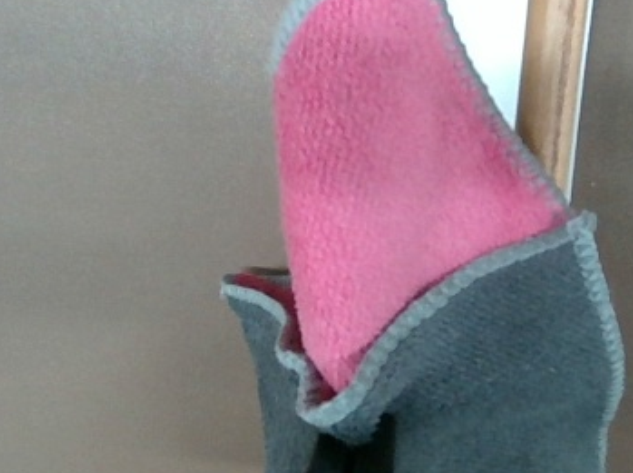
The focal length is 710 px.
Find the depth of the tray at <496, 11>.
approximately 251 mm
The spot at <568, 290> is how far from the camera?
approximately 154 mm
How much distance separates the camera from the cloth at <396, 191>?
approximately 147 mm
